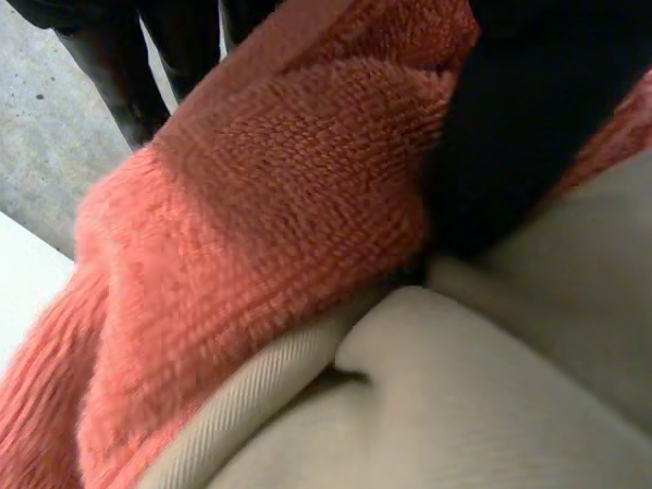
1. Now find how far the point at (66, 228) is from the point at (110, 144). Measure in millimeters.
102
2. Now find how far the point at (54, 276) is from the point at (1, 51). Measure in millimeters.
238
3. Now find how far the point at (23, 149) is from the point at (9, 76). Measure in millimeters.
75
4. From the camera, how far is the point at (1, 51), in millimeters?
431
5. Tell me how far into the scene the point at (118, 151) sits, measured from the camera. Measure in millimeters.
446
6. How much distance separates the camera from the point at (9, 76), in millimeters?
434
7. What's the distance from my viewpoint to the point at (110, 144), in millimeters?
445
